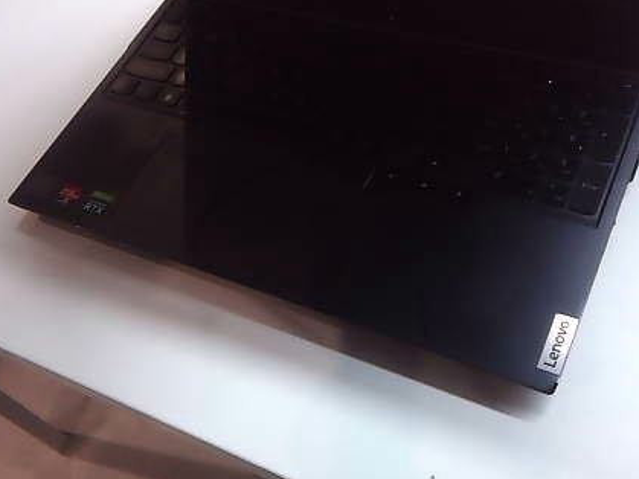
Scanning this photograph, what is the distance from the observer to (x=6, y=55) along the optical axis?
0.581 meters

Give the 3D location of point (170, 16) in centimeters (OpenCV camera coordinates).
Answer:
(-11.3, -16.8, 53.7)

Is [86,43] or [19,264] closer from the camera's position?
[19,264]

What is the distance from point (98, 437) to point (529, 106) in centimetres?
101.6

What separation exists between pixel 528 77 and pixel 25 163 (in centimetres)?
35.0

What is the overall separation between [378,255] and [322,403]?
8.7 cm

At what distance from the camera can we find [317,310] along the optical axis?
0.371 metres

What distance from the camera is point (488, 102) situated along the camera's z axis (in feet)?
1.425

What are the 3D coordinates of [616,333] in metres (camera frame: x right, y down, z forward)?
(0.153, 0.049, 0.358)

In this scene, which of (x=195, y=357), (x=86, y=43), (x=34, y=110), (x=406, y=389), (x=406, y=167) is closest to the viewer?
(x=406, y=389)

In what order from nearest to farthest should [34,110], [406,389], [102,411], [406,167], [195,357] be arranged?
[406,389], [195,357], [406,167], [34,110], [102,411]

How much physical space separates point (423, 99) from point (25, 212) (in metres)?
0.278

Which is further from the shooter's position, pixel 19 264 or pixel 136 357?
pixel 19 264

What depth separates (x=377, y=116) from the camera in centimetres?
44.4

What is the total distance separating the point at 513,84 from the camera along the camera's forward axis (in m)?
0.439

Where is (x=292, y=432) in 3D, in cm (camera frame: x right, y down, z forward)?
(-1.4, 10.1, 35.6)

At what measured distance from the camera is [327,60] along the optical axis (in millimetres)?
480

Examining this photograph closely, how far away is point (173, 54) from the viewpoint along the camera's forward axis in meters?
0.512

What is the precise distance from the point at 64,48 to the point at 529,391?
0.450 metres

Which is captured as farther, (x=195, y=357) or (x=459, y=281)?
(x=195, y=357)

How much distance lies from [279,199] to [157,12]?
0.216 m

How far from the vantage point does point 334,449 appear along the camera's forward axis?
0.347 meters

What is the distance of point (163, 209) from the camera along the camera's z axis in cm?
43.0
